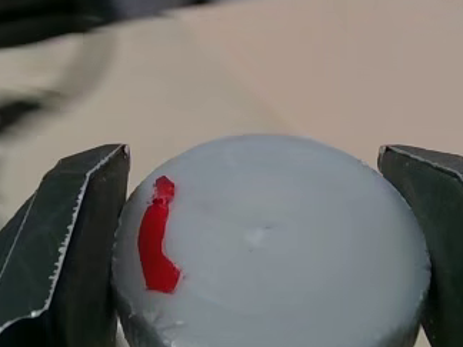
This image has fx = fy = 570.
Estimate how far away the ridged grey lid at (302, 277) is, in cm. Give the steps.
True size ~ 4.3 cm
Edges: (113, 277), (429, 277)
Apparent size = 429 - 113 = 316 px
Depth = focal length * true size / apparent size = 570 * 4.3 / 316 = 7.8 cm
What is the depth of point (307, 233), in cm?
8.2
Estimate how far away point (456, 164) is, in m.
0.081
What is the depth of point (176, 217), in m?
0.083
